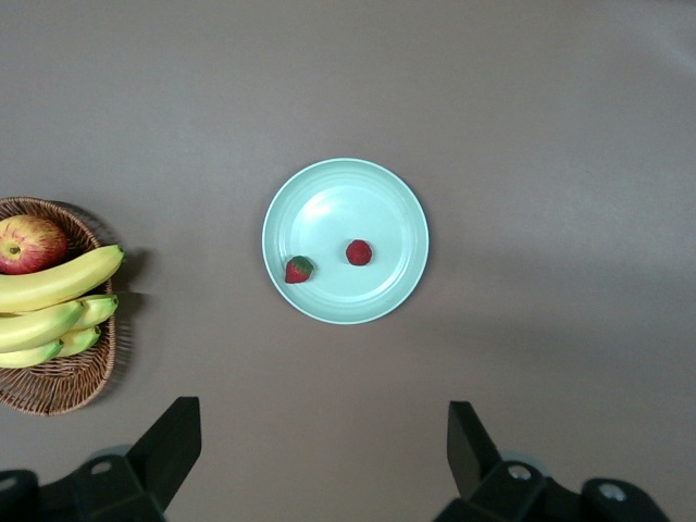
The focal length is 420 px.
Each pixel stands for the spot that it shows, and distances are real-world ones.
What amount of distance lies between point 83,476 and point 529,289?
51.0cm

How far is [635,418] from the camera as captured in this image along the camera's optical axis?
1.765 feet

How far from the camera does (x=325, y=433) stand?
1.846ft

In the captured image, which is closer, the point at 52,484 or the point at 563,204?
the point at 52,484

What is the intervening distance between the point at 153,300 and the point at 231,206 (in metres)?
0.164

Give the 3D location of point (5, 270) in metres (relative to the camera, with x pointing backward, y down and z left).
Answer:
(-0.480, 0.005, 0.397)

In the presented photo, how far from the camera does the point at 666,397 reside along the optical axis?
1.748ft

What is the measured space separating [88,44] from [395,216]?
430mm

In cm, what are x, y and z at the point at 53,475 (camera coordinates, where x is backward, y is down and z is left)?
(-59.5, 29.9, 42.3)

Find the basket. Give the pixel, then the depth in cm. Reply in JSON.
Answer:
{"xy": [65, 380], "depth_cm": 56.1}

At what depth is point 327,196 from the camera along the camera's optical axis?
51.4cm

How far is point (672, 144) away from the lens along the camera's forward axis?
491 mm

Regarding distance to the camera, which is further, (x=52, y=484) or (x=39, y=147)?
(x=39, y=147)

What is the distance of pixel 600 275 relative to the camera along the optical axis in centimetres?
51.6

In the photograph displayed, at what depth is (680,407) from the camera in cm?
53.3

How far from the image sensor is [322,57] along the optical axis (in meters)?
0.499

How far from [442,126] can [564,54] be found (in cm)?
16.1

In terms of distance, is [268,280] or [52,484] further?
[268,280]
